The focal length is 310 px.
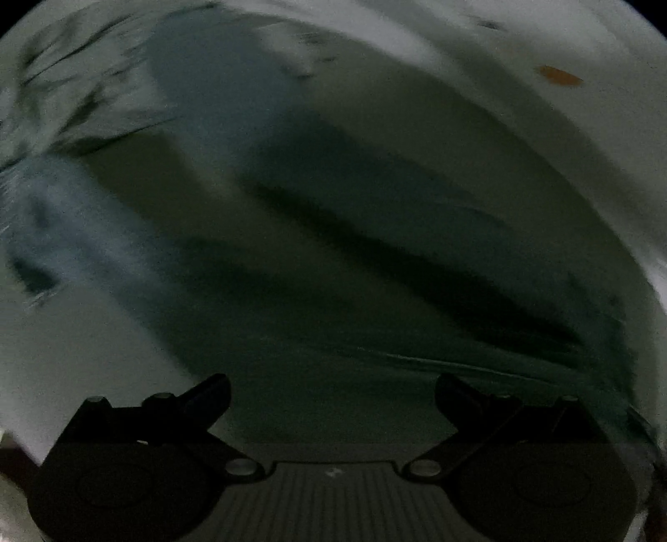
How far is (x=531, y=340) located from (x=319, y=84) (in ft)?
1.326

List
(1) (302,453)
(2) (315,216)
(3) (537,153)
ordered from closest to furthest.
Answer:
(1) (302,453) → (2) (315,216) → (3) (537,153)

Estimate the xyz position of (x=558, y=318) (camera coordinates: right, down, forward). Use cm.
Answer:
(26.9, 3.5, 30.6)

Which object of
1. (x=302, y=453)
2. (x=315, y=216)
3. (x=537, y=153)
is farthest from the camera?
(x=537, y=153)

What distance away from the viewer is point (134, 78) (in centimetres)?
28.3

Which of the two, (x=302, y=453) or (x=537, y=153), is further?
(x=537, y=153)

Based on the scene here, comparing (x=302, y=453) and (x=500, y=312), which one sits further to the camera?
(x=500, y=312)

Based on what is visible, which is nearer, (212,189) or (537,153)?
(212,189)

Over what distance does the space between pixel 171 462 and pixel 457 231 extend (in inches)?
12.69

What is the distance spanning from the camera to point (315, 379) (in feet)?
0.782

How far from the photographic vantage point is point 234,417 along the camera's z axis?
20.5 cm

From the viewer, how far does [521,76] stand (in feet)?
0.979

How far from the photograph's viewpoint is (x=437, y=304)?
27.9 centimetres

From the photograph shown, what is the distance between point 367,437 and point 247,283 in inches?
6.15

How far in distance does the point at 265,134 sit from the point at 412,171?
16.6 centimetres

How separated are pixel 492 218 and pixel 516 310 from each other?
112 millimetres

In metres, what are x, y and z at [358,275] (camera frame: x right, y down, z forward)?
(0.020, -0.012, 0.273)

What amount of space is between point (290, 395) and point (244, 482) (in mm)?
183

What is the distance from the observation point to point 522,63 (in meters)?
0.279

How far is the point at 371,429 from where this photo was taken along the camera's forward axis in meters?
0.222

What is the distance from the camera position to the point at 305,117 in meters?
0.321

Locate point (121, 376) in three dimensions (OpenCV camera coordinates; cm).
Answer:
(-17.5, 7.1, 20.5)

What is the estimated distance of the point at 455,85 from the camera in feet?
1.271
